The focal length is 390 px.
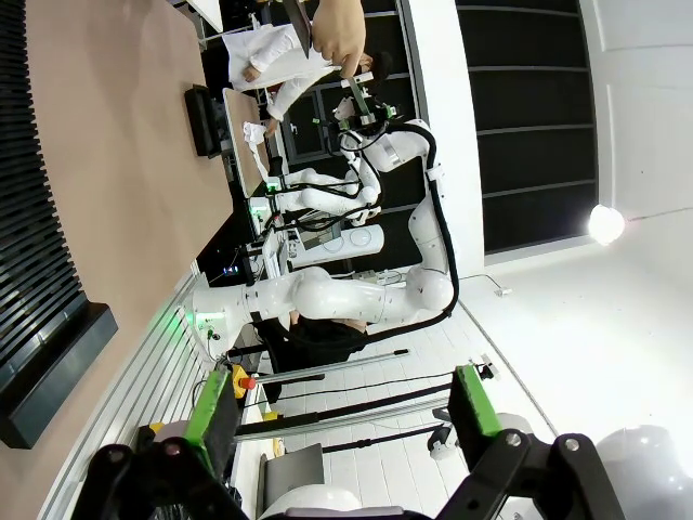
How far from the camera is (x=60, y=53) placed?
1.059 feet

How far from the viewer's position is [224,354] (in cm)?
114.1

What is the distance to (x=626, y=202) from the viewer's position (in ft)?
14.974

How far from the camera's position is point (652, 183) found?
3.889 m

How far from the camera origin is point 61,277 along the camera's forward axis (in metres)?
0.294

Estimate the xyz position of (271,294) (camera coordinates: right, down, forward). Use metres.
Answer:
(-0.203, 0.077, 1.053)

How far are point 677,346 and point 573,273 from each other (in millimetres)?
1892

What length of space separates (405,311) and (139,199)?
724 mm

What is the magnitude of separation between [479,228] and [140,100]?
4.880m

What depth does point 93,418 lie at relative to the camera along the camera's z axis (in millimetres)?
492

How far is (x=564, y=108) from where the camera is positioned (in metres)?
4.624

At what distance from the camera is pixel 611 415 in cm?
252.7

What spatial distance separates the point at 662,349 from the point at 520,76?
12.269 ft

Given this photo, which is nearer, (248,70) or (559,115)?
(248,70)

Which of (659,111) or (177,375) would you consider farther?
(659,111)

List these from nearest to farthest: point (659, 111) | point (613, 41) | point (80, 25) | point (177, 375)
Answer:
point (80, 25) → point (177, 375) → point (659, 111) → point (613, 41)

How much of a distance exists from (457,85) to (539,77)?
135.8cm

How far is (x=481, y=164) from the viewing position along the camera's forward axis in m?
4.872

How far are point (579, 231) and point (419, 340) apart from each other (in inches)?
135.05

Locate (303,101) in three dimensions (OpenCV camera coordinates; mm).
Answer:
(-527, -2053, 4592)

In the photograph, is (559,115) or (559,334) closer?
(559,334)

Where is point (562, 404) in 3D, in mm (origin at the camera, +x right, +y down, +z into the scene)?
(1819, 1164, 2811)

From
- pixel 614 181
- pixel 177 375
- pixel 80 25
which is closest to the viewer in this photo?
pixel 80 25
